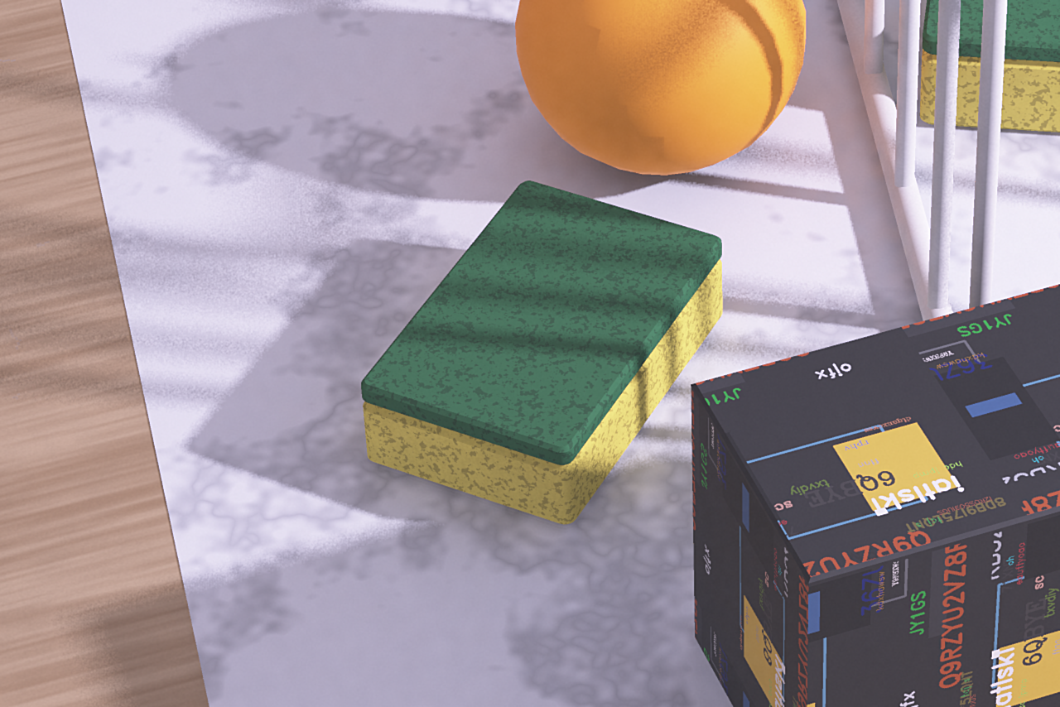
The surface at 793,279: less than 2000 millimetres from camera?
Yes
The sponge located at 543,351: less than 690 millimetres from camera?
No
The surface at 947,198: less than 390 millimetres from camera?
No
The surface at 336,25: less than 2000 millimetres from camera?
Yes
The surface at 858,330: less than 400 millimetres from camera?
No
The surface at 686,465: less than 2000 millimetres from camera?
Yes
